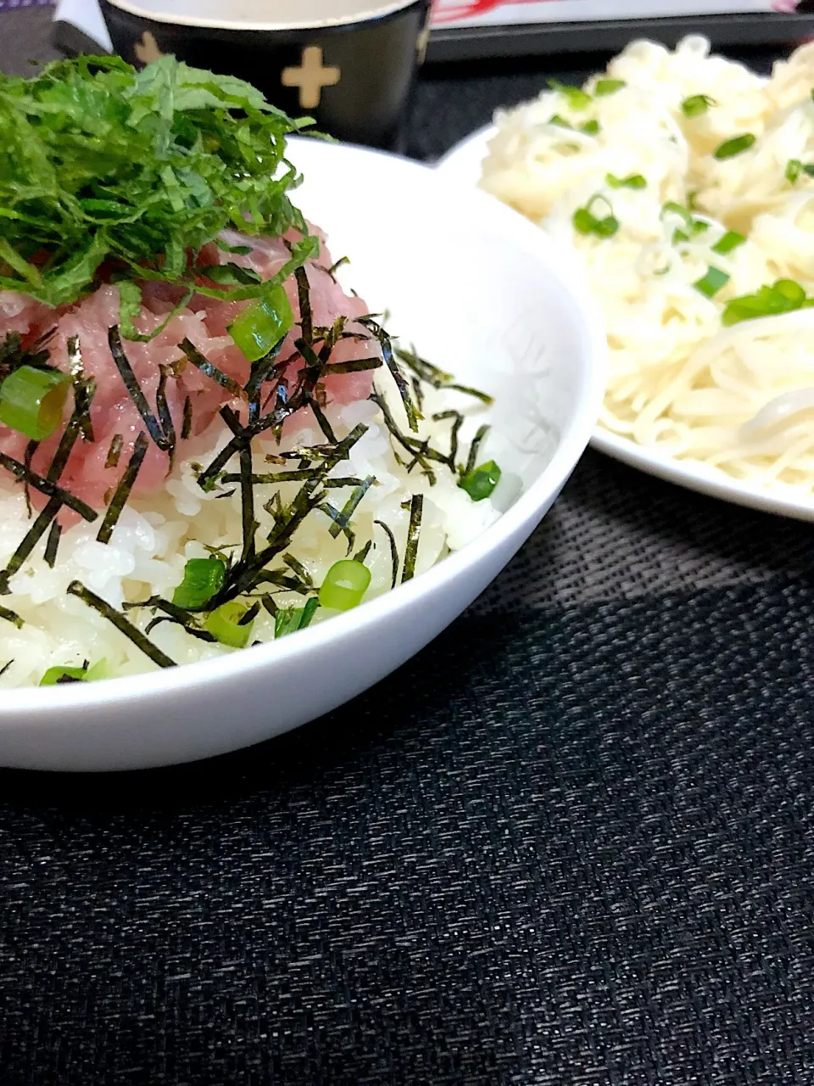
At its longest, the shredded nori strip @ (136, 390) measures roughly 2 cm.
